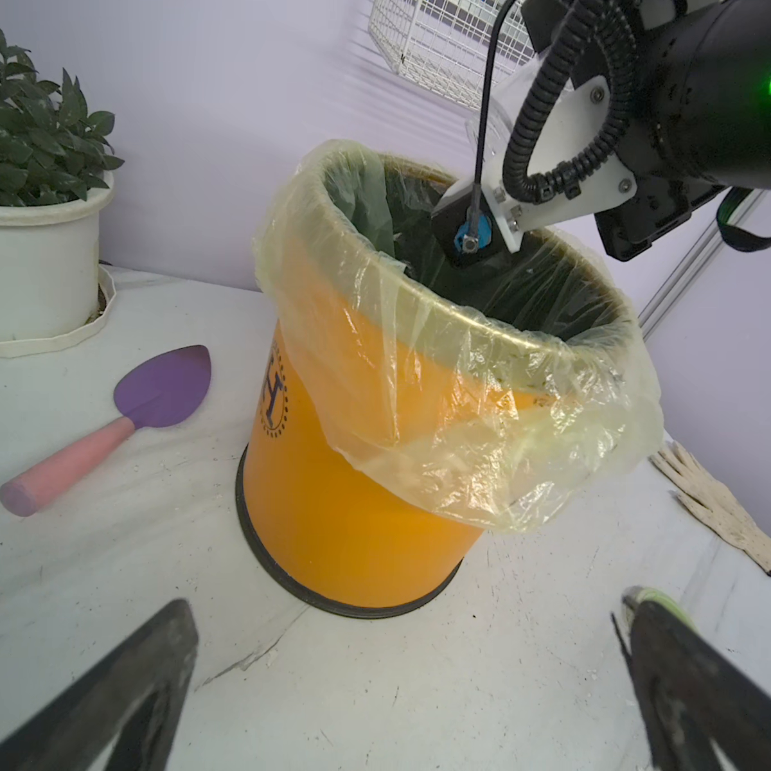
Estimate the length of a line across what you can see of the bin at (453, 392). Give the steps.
Physical span ≈ 20.6 cm
Opposite edges: (282, 189), (511, 531)
Apparent span = √((511 - 282)² + (531 - 189)²) = 412 px
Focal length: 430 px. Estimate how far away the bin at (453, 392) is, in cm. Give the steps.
Depth = focal length × physical span / apparent span = 430 × 20.6 / 412 = 21.5 cm
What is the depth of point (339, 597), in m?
0.33
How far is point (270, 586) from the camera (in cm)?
33.9
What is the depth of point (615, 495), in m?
0.59
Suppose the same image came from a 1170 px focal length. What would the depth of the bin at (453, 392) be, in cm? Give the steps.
Depth = focal length × physical span / apparent span = 1170 × 20.6 / 412 = 58.5 cm
